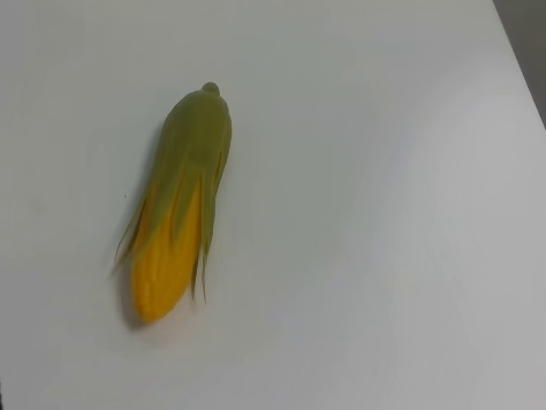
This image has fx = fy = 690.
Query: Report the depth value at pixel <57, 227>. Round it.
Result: 18 inches from the camera.
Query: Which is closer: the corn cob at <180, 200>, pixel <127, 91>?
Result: The corn cob at <180, 200> is nearer the lens.
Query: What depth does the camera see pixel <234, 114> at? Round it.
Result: Its depth is about 21 inches.
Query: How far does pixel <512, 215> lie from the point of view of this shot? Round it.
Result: Depth: 19 inches.
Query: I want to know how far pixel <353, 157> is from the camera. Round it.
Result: Roughly 20 inches from the viewpoint.
